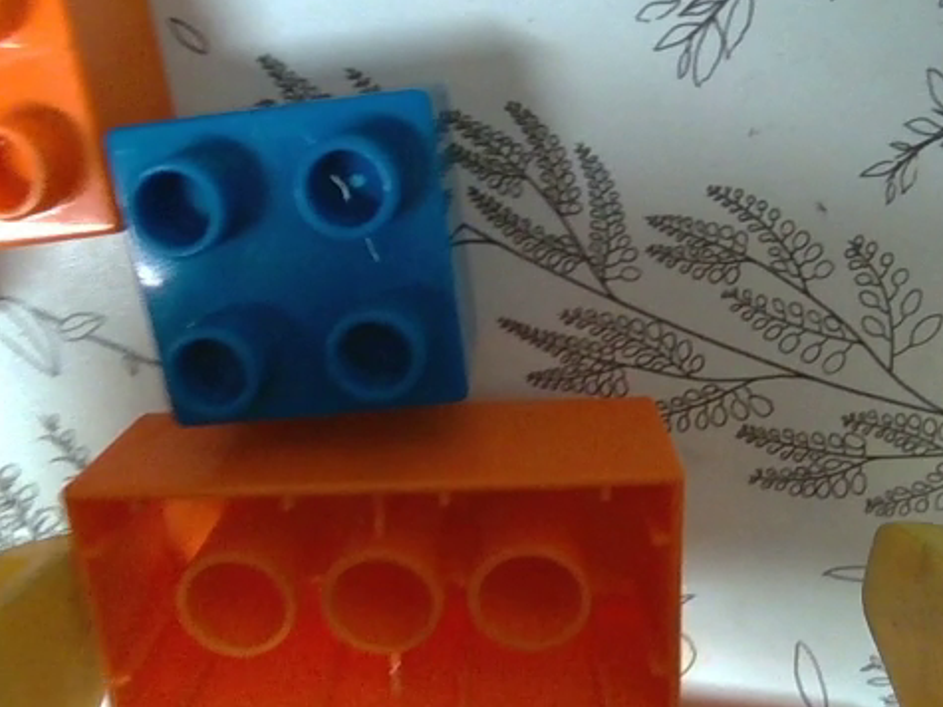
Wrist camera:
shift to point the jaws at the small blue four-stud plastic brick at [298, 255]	Left: 1.9 centimeters, up: 4.1 centimeters
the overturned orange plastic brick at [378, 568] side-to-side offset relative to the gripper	Left: 1.4 centimeters
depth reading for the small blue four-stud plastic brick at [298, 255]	7.5 centimeters
